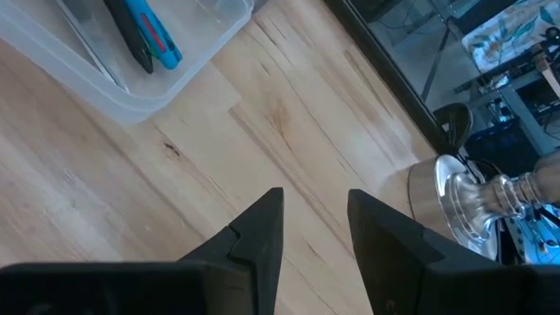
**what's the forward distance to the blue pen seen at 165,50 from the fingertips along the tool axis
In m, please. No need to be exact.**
Estimated 0.10 meters.

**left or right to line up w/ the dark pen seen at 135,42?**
Should be left.

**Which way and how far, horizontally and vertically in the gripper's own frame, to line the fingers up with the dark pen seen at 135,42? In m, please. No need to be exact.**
The gripper should go 0.10 meters left and 0.05 meters up.

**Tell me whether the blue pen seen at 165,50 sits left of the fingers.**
Yes.

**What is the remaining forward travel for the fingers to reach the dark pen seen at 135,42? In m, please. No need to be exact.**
About 0.10 meters, forward only.

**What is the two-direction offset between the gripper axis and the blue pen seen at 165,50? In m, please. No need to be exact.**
You'd move 0.09 meters left and 0.05 meters up.

